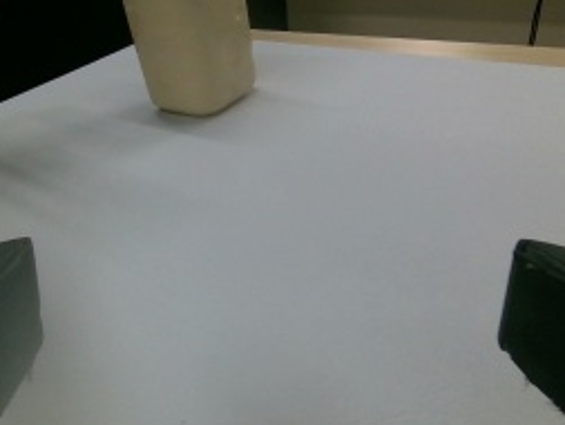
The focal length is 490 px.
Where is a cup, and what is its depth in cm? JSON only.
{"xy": [190, 36], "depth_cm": 38.4}
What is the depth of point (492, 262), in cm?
22.9
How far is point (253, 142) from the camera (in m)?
0.377
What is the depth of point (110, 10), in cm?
97.2
